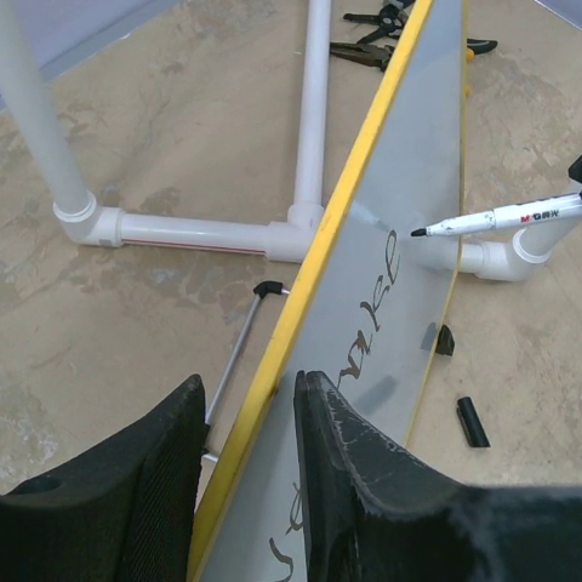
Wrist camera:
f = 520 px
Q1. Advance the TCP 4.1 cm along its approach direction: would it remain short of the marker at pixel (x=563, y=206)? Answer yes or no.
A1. Yes

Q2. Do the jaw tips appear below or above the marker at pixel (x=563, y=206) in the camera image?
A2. Below

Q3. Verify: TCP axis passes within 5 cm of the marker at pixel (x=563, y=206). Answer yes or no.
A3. No

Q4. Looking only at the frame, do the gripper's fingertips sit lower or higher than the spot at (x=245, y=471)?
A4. Higher

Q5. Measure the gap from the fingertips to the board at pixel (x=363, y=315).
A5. 7.3 cm

